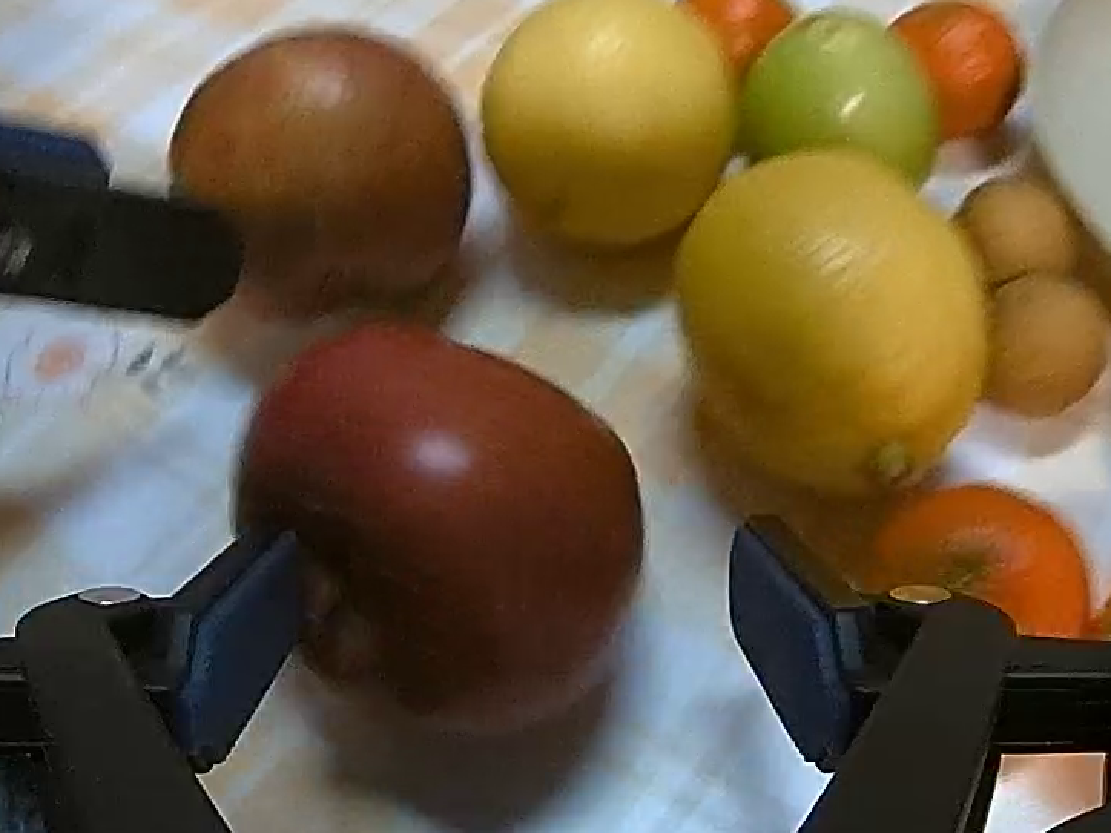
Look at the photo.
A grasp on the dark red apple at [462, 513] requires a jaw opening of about 5.3 centimetres.
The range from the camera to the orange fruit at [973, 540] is 15.8 centimetres.
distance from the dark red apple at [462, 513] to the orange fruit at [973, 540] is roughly 8.0 centimetres
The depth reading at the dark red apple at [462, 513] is 12.9 centimetres.
